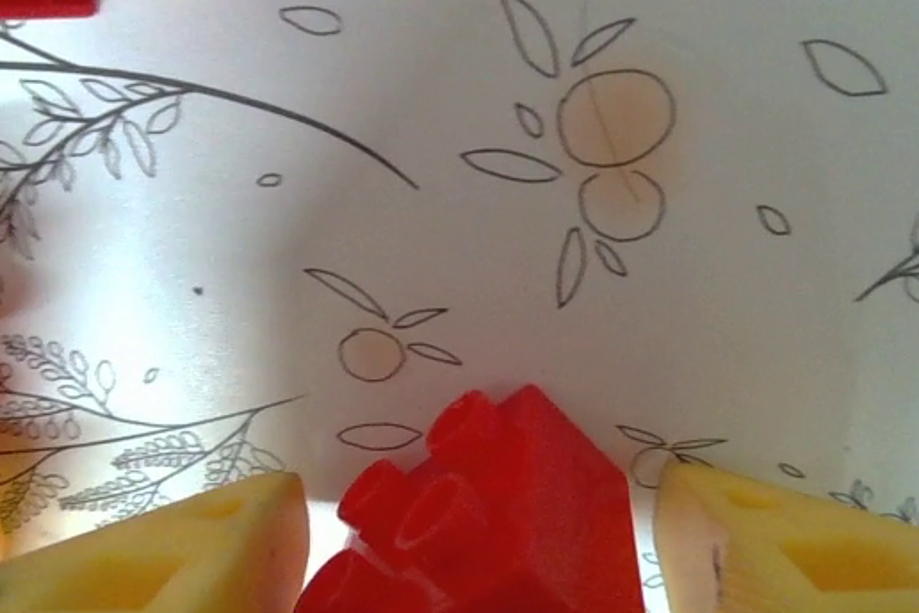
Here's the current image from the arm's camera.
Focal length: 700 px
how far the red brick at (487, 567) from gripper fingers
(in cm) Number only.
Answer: 2.6
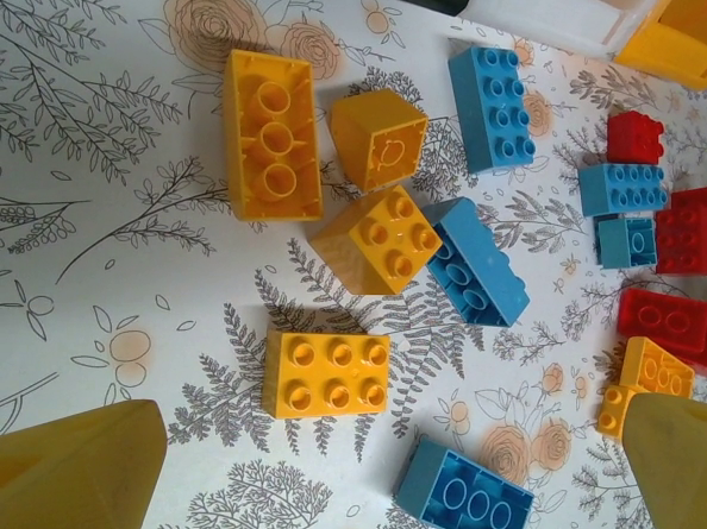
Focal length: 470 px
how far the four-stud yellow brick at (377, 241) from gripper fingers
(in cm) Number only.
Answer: 8.8
